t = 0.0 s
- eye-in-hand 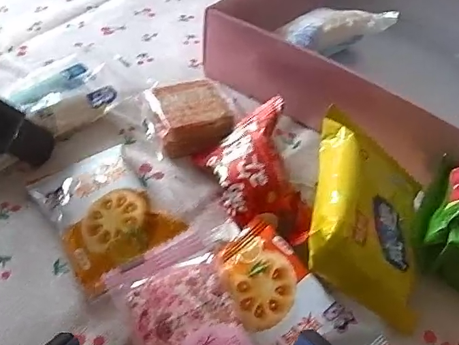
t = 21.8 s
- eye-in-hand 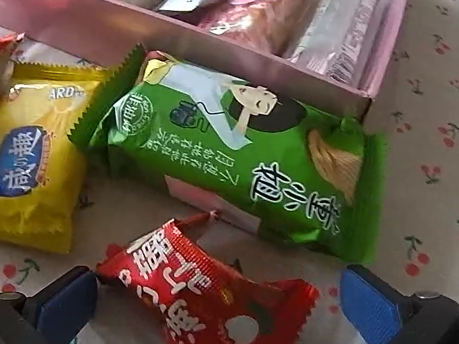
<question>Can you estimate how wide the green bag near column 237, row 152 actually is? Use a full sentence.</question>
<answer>The green bag near column 237, row 152 is approximately 4.3 centimeters in width.</answer>
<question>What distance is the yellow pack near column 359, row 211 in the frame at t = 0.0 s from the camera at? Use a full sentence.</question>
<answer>Seen from the camera, the yellow pack near column 359, row 211 in the frame at t = 0.0 s lies at a depth of 18.8 centimeters.</answer>
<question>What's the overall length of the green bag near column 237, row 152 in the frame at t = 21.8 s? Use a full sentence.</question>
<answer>End to end, the green bag near column 237, row 152 in the frame at t = 21.8 s spans about 10.4 centimeters.</answer>
